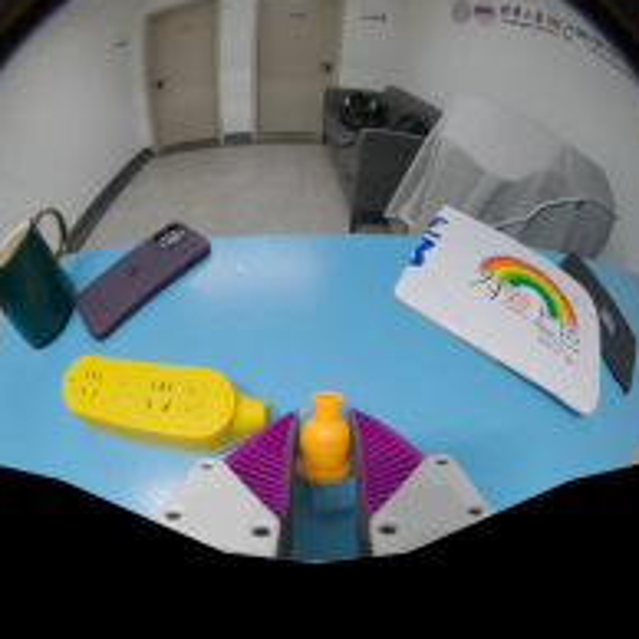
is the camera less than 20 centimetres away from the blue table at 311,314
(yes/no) No
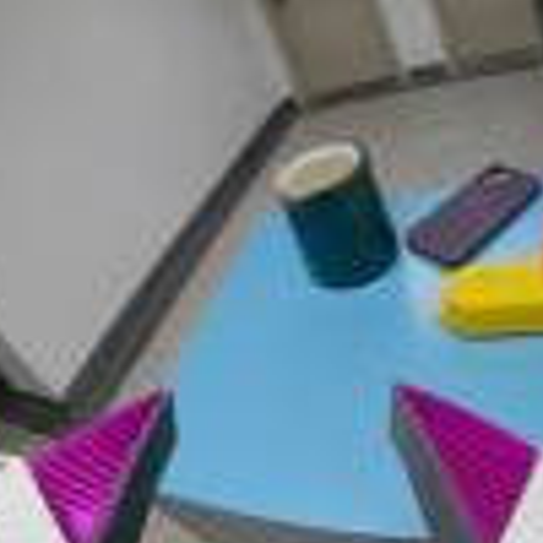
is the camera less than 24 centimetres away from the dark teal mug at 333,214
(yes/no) No
